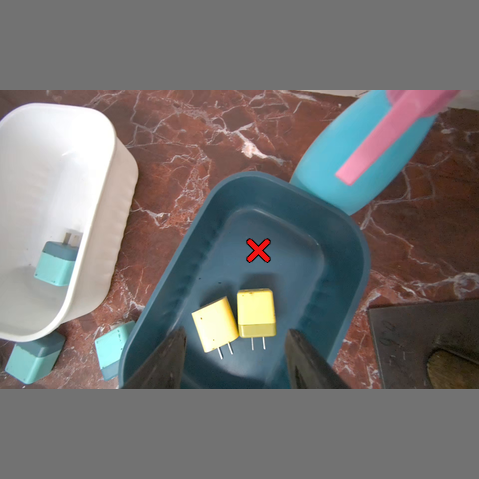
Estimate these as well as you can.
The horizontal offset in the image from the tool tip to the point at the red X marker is 30 millimetres to the right.
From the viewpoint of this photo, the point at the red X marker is 220 millimetres away.
